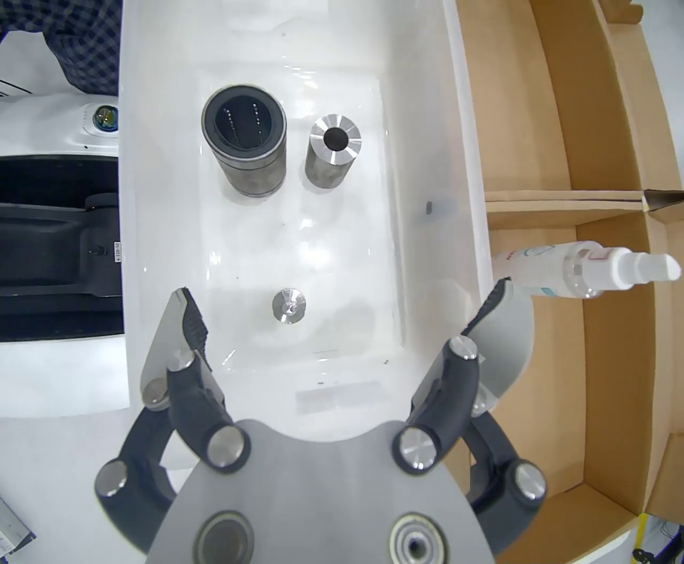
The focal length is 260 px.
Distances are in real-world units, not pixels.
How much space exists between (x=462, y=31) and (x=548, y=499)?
1.747ft

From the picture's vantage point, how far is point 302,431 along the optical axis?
217mm

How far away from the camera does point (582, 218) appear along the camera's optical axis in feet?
0.749

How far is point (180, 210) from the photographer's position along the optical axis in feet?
0.654

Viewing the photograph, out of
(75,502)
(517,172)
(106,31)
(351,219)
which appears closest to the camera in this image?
(351,219)

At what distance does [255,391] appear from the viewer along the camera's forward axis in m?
0.214

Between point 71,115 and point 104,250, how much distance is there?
234mm

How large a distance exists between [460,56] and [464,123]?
0.146 ft

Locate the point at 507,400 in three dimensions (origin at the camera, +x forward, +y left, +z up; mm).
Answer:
(250, -178, -133)

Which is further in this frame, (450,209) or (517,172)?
(517,172)

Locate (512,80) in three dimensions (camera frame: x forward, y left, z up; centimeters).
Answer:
(26.3, -19.8, 21.1)

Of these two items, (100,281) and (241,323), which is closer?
(241,323)

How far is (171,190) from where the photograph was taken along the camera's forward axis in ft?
0.600

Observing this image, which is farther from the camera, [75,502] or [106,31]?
[75,502]

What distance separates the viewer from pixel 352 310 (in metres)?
0.231

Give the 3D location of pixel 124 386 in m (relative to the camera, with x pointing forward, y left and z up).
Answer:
(0.422, 0.362, -0.201)

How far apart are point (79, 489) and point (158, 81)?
2.310 ft

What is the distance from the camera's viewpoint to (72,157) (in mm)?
387

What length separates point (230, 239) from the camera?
0.698ft

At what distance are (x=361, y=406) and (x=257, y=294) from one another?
13.7 centimetres

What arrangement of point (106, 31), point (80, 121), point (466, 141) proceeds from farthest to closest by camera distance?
point (80, 121) → point (106, 31) → point (466, 141)

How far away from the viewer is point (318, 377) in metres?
0.223

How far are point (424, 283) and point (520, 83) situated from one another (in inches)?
10.47
